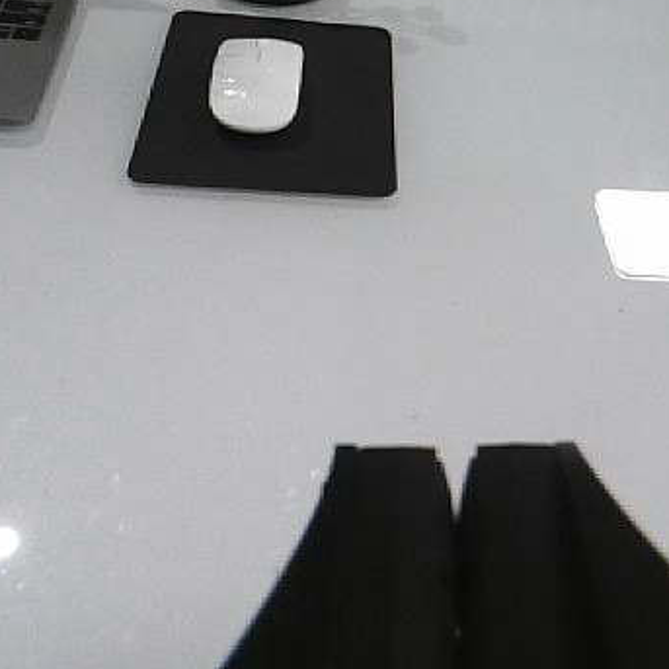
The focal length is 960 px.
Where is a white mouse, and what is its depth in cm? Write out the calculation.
Position in the image: (258, 71)
Endpoints: (211, 78), (299, 91)
Size in pixels = sqrt((299 - 211)^2 + (91 - 78)^2) = 89 px
True size: about 5.9 cm
Depth = focal length * true size / size in pixels = 960 * 5.9 / 89 = 63.6 cm
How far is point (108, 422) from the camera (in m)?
0.455
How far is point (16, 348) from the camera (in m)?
0.480
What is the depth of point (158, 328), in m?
0.500
